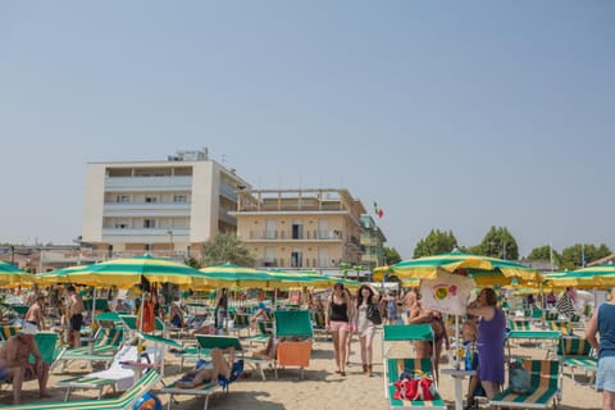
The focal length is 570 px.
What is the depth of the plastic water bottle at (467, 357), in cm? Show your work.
Edge pixels: (468, 345), (468, 370)
True size ≈ 34.8 cm
Apparent size = 370 - 345 = 25 px
Distance from the camera = focal length · true size / apparent size = 570 · 34.8 / 25 = 793.4 cm
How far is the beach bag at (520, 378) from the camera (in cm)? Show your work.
Edge pixels: (519, 360), (518, 393)
True size ≈ 40.3 cm
Apparent size = √((519 - 518)² + (393 - 360)²) = 33 px
Distance from the camera = focal length · true size / apparent size = 570 · 40.3 / 33 = 696.1 cm
